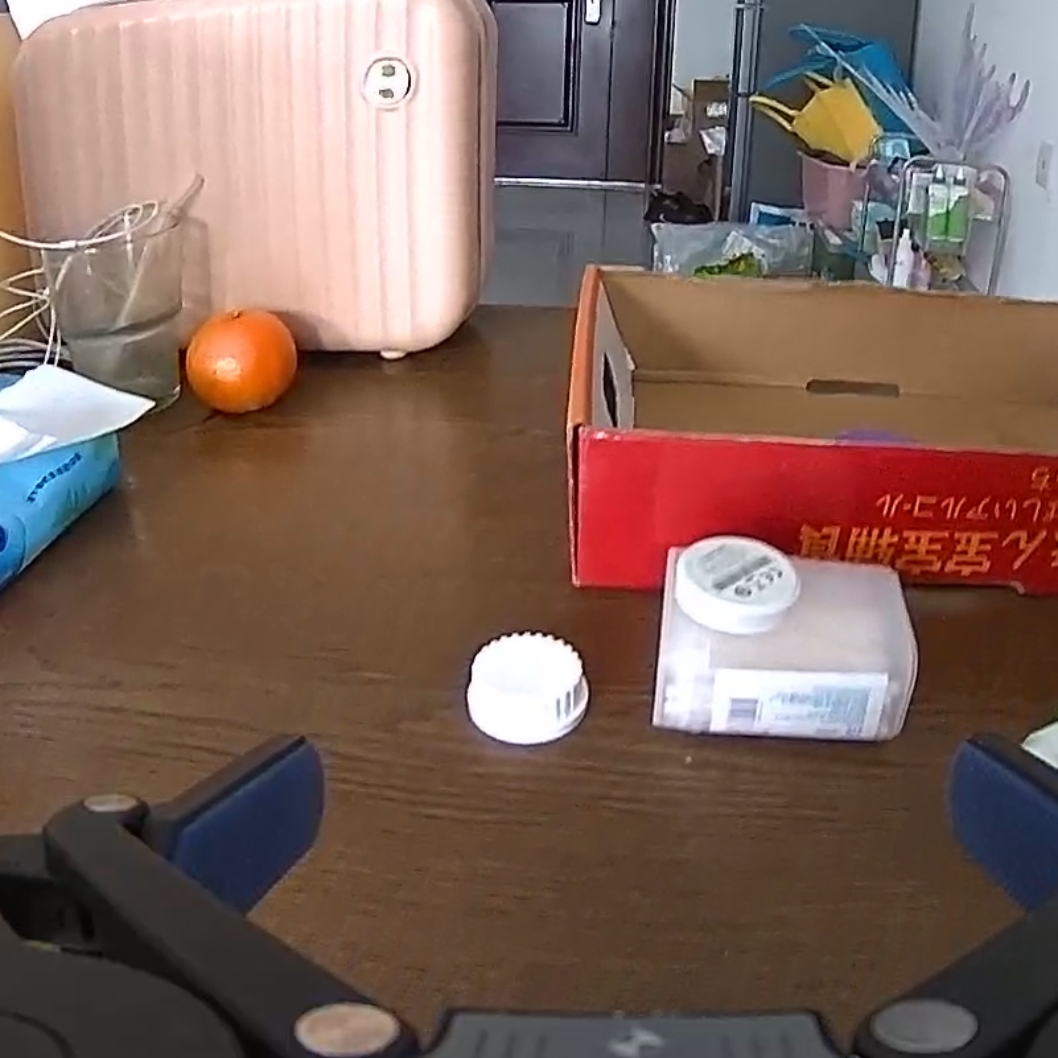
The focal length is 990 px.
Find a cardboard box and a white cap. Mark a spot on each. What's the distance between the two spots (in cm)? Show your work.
Cardboard box: at (978, 481), depth: about 37.3 cm
White cap: at (523, 678), depth: about 32.2 cm
Gap across the image: about 18.3 cm
Depth gap = 37.3 - 32.2 = 5.1 cm
Straight-line distance = sqrt(gap across the image^2 + depth gap^2) = sqrt(18.3^2 + 5.1^2) = 19.0 cm
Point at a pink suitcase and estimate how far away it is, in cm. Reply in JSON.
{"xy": [325, 87], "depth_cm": 50.5}
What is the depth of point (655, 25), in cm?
437.3
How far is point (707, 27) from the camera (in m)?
4.367
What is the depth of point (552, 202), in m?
4.375
